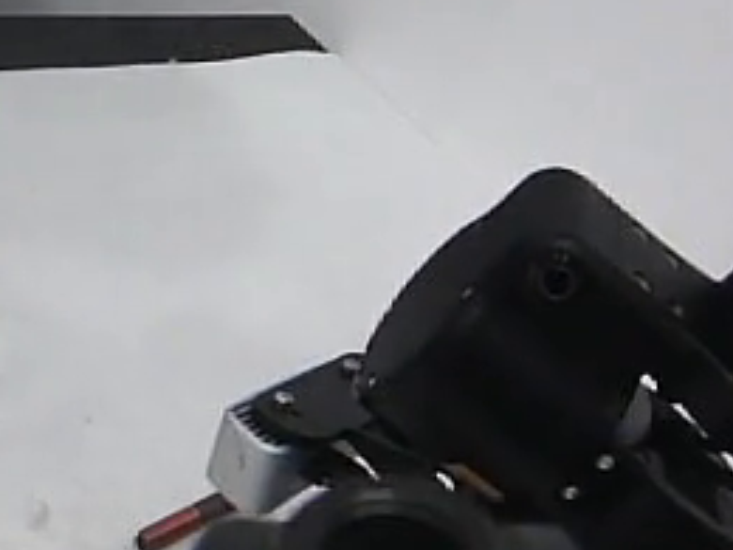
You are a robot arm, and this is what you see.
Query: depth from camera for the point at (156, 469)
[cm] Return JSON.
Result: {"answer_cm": 54.6}
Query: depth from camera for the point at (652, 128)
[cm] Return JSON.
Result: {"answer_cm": 80.7}
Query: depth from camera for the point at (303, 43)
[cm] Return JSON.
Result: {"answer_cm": 94.8}
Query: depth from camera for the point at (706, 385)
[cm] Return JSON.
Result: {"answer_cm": 33.9}
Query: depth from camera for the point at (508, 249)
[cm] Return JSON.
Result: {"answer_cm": 33.8}
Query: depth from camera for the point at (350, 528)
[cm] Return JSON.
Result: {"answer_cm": 11.0}
